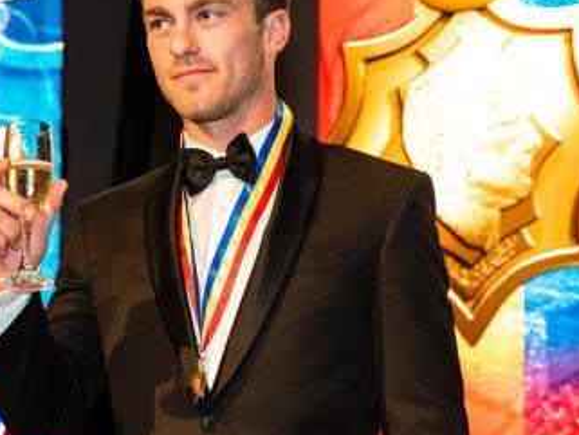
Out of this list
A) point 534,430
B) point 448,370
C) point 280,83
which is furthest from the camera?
point 280,83

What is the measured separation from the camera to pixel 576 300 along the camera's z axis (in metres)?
3.60

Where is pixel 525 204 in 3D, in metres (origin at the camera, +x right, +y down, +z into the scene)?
(0.53, -0.03, 3.68)

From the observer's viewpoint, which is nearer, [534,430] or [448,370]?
[448,370]

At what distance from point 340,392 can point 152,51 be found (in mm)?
647

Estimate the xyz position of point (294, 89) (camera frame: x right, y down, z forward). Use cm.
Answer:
(1, -33, 425)

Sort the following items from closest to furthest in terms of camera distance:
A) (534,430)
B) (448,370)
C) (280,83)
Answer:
(448,370)
(534,430)
(280,83)

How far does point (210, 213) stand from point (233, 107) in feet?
0.58

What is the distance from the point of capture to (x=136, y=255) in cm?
263

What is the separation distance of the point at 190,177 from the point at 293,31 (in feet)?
5.66

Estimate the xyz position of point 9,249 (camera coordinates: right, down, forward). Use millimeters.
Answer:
(-425, 49, 2448)

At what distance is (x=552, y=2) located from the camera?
146 inches

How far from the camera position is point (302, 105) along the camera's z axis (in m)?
4.24

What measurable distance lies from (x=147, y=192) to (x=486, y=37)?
4.29ft

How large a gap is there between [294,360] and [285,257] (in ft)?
0.54

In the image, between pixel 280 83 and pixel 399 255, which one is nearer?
pixel 399 255

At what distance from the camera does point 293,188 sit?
2568mm

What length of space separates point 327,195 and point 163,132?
1.97 m

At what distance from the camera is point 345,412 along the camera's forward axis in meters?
2.44

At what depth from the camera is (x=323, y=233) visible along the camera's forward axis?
252 cm

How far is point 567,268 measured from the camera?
3.62 metres

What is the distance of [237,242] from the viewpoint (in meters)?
2.52

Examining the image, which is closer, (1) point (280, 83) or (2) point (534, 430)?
(2) point (534, 430)
